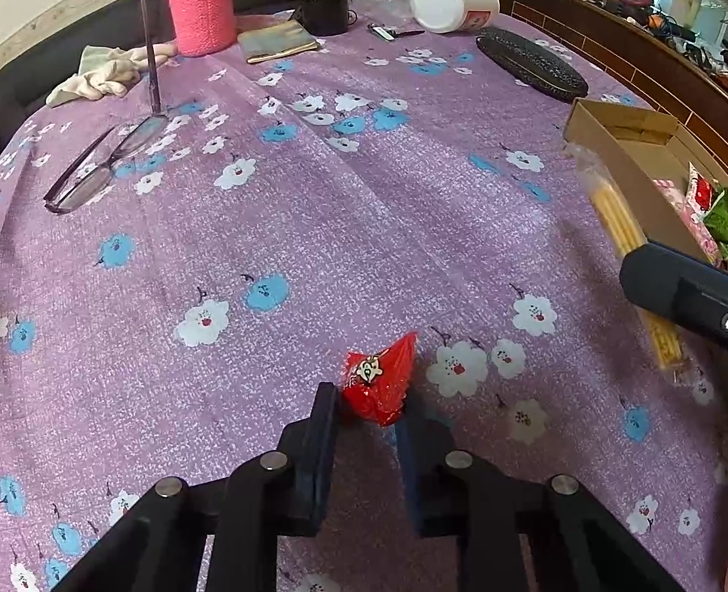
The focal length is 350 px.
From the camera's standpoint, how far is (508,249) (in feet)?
0.551

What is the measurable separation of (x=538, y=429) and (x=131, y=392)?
17.6 cm

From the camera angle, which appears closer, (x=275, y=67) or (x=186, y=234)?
(x=186, y=234)

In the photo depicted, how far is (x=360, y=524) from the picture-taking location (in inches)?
4.15

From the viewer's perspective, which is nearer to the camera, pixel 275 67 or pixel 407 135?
pixel 407 135

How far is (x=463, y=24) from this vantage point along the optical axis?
1.096 feet

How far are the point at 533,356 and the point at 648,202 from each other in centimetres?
15.0

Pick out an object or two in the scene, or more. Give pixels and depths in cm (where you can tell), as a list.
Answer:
- black case [531, 64]: 26.8 cm
- small red candy [381, 374]: 10.8 cm
- tipped white jar [454, 2]
- purple flowered tablecloth [312, 215]: 17.6 cm

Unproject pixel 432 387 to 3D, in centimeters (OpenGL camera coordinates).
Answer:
(2.7, -3.6, -13.3)

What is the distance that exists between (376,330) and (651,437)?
0.148m

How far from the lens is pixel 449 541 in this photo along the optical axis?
10.2cm

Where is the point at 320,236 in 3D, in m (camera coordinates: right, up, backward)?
(-0.021, 0.029, -0.170)

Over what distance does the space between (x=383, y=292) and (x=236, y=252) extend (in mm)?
76

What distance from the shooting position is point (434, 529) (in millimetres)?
63

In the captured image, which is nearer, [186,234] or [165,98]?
[186,234]

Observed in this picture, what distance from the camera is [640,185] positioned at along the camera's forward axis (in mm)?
172

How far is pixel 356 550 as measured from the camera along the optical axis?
0.100 metres

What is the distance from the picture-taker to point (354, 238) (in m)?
0.169
